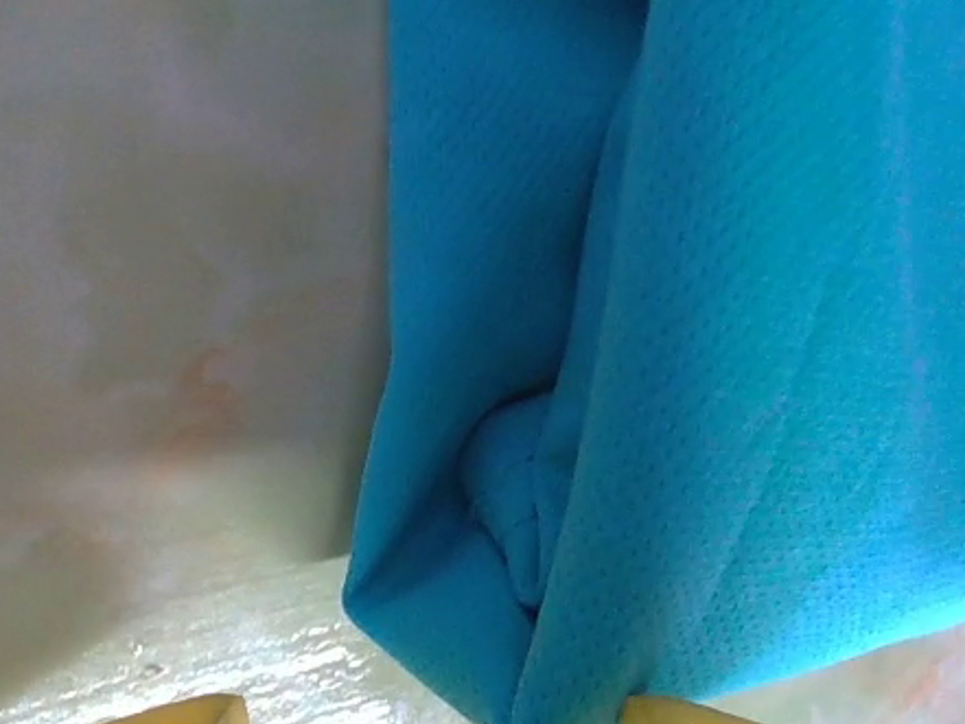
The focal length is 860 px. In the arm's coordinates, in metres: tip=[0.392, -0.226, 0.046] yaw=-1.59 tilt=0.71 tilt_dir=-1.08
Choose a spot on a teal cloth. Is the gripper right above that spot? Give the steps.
Teal cloth: at (756, 388)
Going straight down, the gripper lands at: (390, 655)
Error right in the image ≈ 0.024 m
Error up in the image ≈ 0.033 m
Image right, in the arm's axes = (cos(yaw), sin(yaw)) = (cos(-1.59), sin(-1.59)) = (-0.019, -1.000)
Image up, in the arm's axes = (-sin(yaw), cos(yaw)) = (1.000, -0.019)
Move = error right × image right + error up × image up = 0.024 × (-0.019, -1.000) + 0.033 × (1.000, -0.019) = (0.033, -0.025) m
New position = tip + move = (0.392, -0.226) + (0.033, -0.025) = (0.425, -0.251) m
Length of the move = √(0.033² + (-0.025)²) = 0.041 m
Lined up (within 0.02 m)? 0.041 ≥ 0.02, so no
